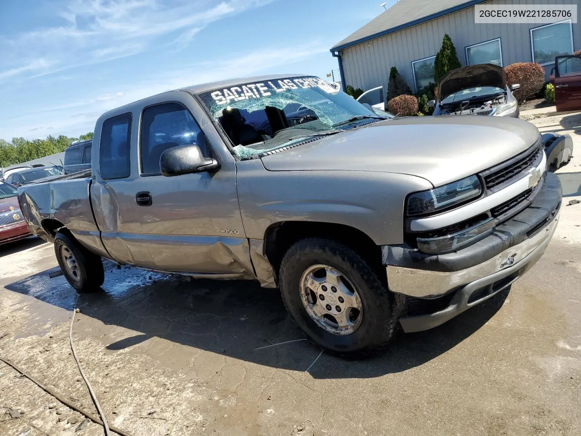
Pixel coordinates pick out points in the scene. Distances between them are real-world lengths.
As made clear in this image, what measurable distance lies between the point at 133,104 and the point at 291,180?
207 cm

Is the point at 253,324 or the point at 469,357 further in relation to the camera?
the point at 253,324

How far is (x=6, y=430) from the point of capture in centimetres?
305

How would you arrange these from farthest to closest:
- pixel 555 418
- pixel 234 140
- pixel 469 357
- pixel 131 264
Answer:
pixel 131 264 → pixel 234 140 → pixel 469 357 → pixel 555 418

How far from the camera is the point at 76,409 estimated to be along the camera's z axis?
122 inches

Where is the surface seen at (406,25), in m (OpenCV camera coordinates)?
(4.44, -7.39, 17.06)

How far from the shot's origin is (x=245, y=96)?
3.60 m

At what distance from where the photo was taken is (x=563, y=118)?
11.5 metres

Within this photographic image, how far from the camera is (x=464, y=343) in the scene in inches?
116

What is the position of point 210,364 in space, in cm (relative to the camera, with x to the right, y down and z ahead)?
(-59, 110, 331)

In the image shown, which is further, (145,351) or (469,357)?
(145,351)

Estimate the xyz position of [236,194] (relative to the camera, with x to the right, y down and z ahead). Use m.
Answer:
(-0.38, -0.16, 3.10)

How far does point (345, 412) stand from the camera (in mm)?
2531

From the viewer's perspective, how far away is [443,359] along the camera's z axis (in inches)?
111

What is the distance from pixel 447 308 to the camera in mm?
2500

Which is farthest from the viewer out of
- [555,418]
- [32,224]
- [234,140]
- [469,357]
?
[32,224]

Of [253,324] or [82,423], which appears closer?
[82,423]

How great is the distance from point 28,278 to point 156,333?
168 inches

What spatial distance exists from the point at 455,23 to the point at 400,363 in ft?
54.1

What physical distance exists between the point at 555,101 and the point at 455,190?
936 centimetres

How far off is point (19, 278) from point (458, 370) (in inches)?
277

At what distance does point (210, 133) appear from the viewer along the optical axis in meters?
3.30

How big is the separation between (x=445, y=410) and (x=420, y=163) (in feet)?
4.41
